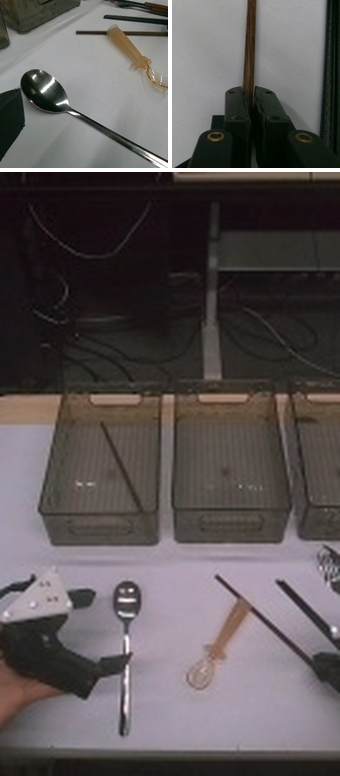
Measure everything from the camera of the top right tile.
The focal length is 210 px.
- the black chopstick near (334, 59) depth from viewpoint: 12 centimetres
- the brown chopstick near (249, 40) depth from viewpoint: 13 centimetres
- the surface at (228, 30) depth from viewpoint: 13 centimetres
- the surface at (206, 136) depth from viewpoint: 7 centimetres
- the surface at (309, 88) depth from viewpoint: 12 centimetres
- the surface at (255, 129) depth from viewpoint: 8 centimetres
